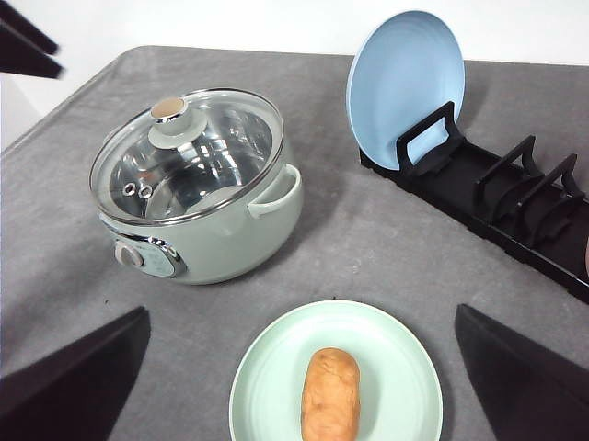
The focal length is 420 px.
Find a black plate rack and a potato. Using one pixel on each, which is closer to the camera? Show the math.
Black plate rack: pixel (503, 218), depth ≈ 49.5 cm
Potato: pixel (329, 409), depth ≈ 35.6 cm
Depths: 35.6 < 49.5
Closer: potato
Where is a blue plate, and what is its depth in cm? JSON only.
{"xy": [408, 68], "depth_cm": 55.8}
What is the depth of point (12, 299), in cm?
57.9
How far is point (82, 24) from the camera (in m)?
1.094
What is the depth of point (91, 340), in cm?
9.9
